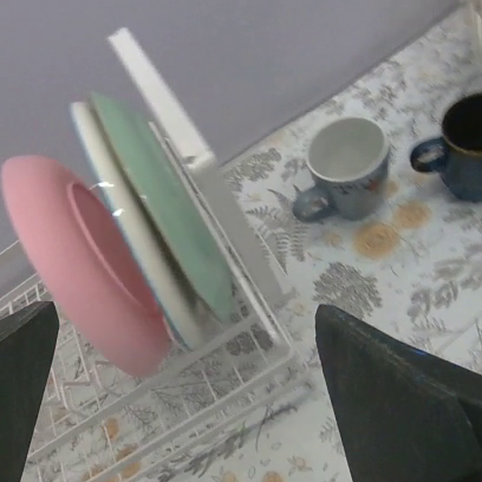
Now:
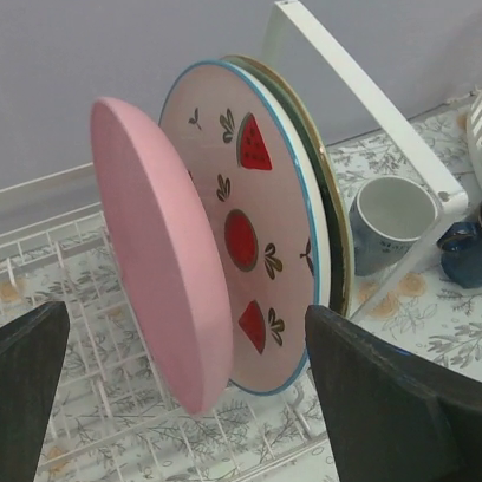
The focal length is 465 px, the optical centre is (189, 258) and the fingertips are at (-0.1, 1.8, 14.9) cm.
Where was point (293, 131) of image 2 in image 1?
[103, 153]
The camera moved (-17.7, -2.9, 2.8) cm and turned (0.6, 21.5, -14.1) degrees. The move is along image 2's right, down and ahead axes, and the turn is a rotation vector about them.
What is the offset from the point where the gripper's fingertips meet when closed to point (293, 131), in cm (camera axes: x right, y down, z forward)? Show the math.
Match in image 1: (103, 153)
Lens distortion: small
With the camera's turn undone = (103, 153) rotated by (-0.6, -21.5, 14.1) degrees = (-64, 100)
Shift in x = -64 - 293 = -357 px
Pixels from centre = -64 - 189 = -253 px
Depth = (focal length * move right - pixels from centre * move ahead) / shift = (465 * (-17.7) - (-253) * 2.8) / (-357) = (-8230.5 - (-708.4)) / (-357) = -7522.1 / (-357) = 21.1 cm
Right of the camera = (x - centre x) * depth / focal length = (293 - 189) * 21.1 / 465 = 4.7 cm
Down from the camera = (y - centre y) * depth / focal length = (131 - 258) * 21.1 / 465 = -5.8 cm
From the fingertips = (right, down, depth) - fingertips = (4.7, -5.8, 21.1) - (-0.1, 1.8, 14.9) = (4.8, -7.6, 6.2) cm
Would the fingertips close on that exact spot? no
